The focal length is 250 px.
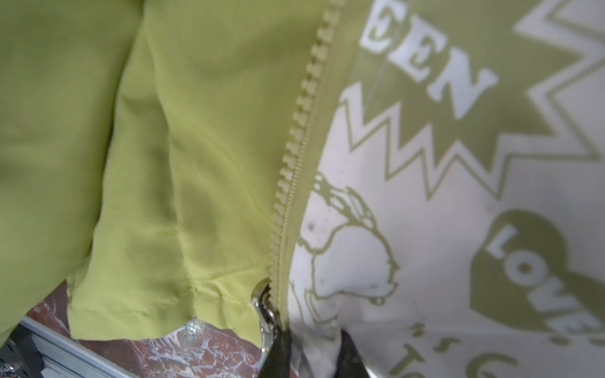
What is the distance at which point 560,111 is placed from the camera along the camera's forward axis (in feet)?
0.164

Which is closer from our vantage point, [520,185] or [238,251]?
[520,185]

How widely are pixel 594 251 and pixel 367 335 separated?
0.060m

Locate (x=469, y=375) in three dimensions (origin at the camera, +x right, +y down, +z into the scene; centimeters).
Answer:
(5.1, 5.3, 7.3)

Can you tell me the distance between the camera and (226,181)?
0.083 m

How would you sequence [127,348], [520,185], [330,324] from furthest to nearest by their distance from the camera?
[127,348]
[330,324]
[520,185]

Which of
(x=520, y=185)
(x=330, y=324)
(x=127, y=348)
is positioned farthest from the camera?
(x=127, y=348)

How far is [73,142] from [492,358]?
5.52 inches

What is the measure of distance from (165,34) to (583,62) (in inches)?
3.74

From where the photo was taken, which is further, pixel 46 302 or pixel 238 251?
pixel 46 302

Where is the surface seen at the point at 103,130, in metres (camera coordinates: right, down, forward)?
(-0.066, -0.018, 0.086)

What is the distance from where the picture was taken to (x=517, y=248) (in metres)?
0.059

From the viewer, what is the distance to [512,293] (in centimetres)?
6.2

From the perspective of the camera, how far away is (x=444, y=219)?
6.2 cm

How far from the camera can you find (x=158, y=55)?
74mm

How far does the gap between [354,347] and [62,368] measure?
0.944 ft

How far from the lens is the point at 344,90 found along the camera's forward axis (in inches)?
2.38

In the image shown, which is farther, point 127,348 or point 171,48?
point 127,348

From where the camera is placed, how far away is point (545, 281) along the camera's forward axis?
59 millimetres

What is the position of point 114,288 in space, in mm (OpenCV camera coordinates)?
(-75, 37, 102)

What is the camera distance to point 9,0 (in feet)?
0.200

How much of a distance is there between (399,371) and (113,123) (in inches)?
4.76
